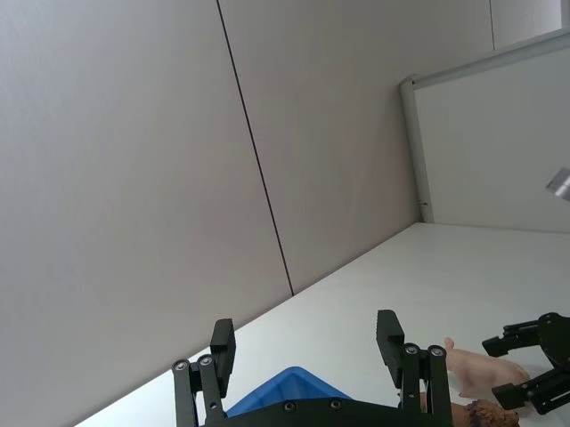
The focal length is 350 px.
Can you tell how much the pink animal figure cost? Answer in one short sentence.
No, I can't tell its price from the photo.

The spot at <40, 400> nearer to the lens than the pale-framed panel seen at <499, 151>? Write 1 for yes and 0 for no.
1

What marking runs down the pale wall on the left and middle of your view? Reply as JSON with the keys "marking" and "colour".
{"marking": "thin line", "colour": "black"}

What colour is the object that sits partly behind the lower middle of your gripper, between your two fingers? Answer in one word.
Blue

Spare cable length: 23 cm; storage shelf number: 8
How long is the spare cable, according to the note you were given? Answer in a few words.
23 cm

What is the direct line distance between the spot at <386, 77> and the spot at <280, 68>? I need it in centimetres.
My estimate is 28 cm.

